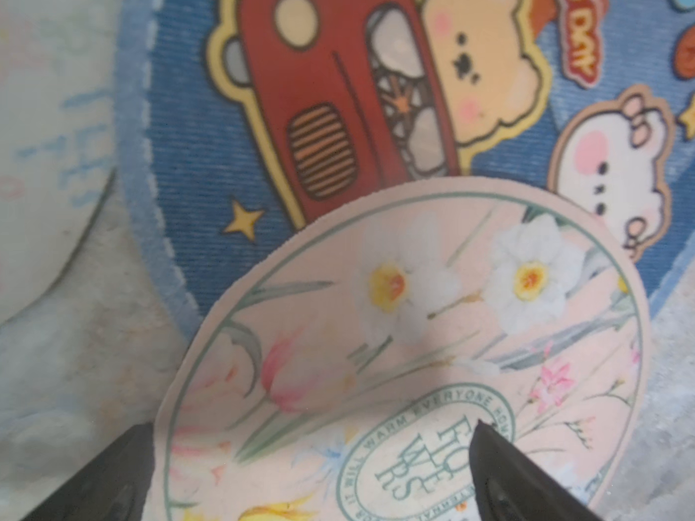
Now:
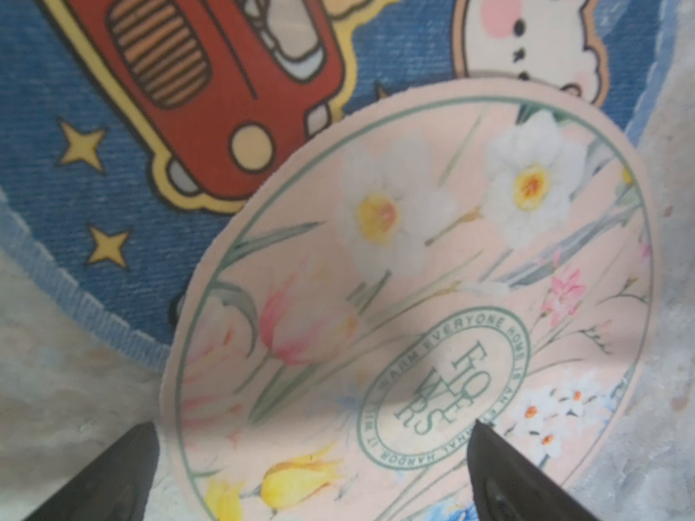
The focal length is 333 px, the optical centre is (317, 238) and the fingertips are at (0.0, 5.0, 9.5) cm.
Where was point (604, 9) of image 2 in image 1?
[673, 162]
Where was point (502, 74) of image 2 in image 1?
[581, 201]
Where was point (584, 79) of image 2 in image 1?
[650, 214]
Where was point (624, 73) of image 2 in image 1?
[683, 214]
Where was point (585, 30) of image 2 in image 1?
[655, 176]
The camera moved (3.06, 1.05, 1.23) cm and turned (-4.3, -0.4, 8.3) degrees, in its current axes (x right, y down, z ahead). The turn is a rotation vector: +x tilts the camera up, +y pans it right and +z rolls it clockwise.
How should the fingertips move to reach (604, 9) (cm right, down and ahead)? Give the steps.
In image 1: (673, 162)
Lens distortion: small, but non-square pixels can throw off triangulation
Depth by eye ≈ 8.7 cm
Right of the camera ≈ 7.5 cm
Down from the camera ≈ -5.6 cm
From the fingertips = (right, down, depth) − fingertips = (7.5, -5.6, 8.7) − (0.0, 5.0, 9.5) = (7.5, -10.6, -0.8) cm
Between the fingers? no
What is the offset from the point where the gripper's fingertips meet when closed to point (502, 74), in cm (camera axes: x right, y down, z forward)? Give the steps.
In image 1: (581, 201)
Lens distortion: small
With the camera's turn undone = (581, 201) rotated by (4.3, 0.4, -8.3) degrees = (579, 136)
Parallax in x = 579 − 502 = 77 px
Pixels from centre = 579 − 317 = 262 px
Depth = (focal length × move right − pixels from centre × move ahead) ÷ parallax = (333 × 3.06 − 262 × 1.23) ÷ 77 = (1018.98 − 322.26) ÷ 77 = 696.72 ÷ 77 = 9.0 cm
Right of the camera ≈ 5.0 cm
Down from the camera ≈ -4.2 cm
From the fingertips = (right, down, depth) − fingertips = (5.0, -4.2, 9.0) − (0.0, 5.0, 9.5) = (5.0, -9.2, -0.5) cm
Between the fingers? no
